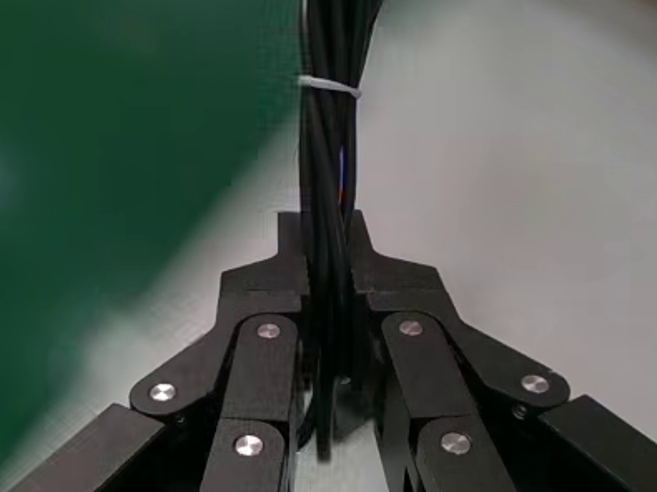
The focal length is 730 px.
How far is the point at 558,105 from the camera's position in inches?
14.77

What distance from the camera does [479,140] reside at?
37.5 centimetres

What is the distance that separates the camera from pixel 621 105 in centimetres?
37.3

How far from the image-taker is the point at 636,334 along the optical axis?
347mm

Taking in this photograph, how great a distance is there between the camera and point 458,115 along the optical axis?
0.378 meters

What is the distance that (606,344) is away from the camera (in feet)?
1.138

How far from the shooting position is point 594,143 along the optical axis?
370 mm

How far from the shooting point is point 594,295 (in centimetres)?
35.4

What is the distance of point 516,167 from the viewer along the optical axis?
0.371 metres
